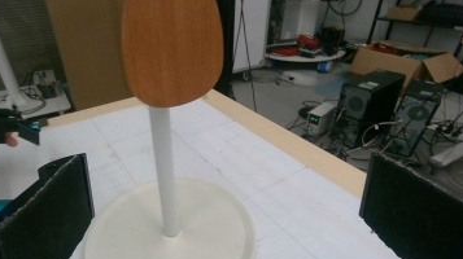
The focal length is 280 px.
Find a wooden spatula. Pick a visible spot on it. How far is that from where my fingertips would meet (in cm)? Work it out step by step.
Where the fingertips would meet: pixel (217, 173), depth ≈ 11.2 cm
Wooden spatula: pixel (171, 25), depth ≈ 18.6 cm
Ahead = object depth − fingertip depth = 18.6 − 11.2 = 7.4 cm
Right of the fingertips ≈ -2.4 cm
Down from the fingertips ≈ -9.3 cm
Straight-line distance = √(ahead² + right² + down²) = √(7.4² + (-2.4)² + (-9.3)²) = 12.1 cm
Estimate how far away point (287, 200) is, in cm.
40.5
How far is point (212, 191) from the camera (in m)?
0.405
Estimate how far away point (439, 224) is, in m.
0.064
